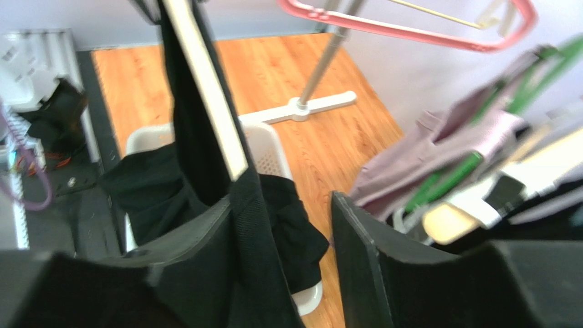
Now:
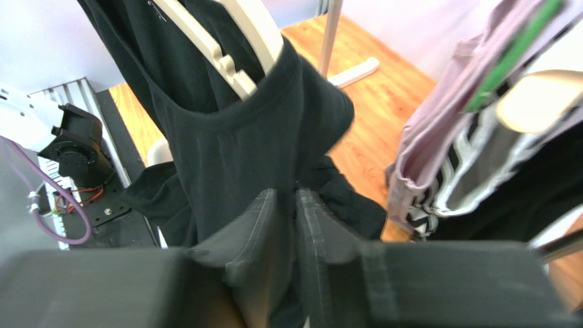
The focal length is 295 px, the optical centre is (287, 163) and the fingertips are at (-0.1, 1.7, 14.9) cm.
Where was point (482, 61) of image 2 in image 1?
[429, 163]
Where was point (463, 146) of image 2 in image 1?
[398, 220]
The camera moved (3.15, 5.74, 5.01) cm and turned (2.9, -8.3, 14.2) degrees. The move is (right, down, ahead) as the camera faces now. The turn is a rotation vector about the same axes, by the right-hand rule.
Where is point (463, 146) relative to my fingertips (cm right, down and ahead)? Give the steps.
Match in image 1: (398, 220)
Lens distortion: small
With the camera's turn undone = (398, 220) rotated by (-2.9, 8.3, -14.2) degrees = (465, 203)
Disparity in y = 203 - 146 = 57 px
Pixels from centre = 203 - 163 = 40 px
Depth = (focal length * move down - pixels from centre * move ahead) / disparity = (295 * 5.74 - 40 * 5.01) / 57 = (1693.3 - 200.4) / 57 = 1492.9 / 57 = 26.2 cm
Right of the camera ≈ 15.8 cm
Down from the camera ≈ -1.4 cm
Offset = (right, down, depth) - fingertips = (15.8, -1.4, 26.2) - (-0.1, 1.7, 14.9) = (15.9, -3.1, 11.3) cm
Would the fingertips close on that exact spot? no
